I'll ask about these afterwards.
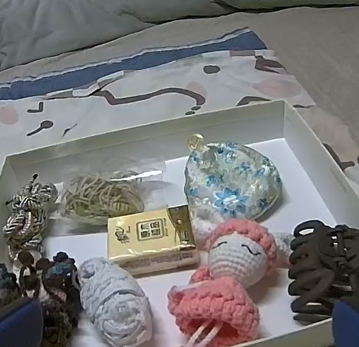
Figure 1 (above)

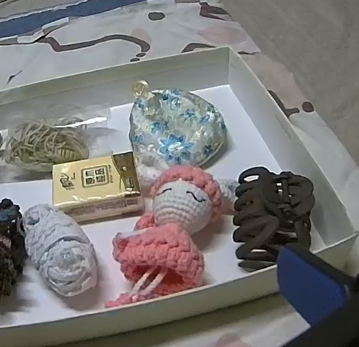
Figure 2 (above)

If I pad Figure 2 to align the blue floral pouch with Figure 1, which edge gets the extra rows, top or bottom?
top
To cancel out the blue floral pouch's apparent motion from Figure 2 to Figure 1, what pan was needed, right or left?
right
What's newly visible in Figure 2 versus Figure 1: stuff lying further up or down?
down
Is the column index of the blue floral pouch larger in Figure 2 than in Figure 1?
no
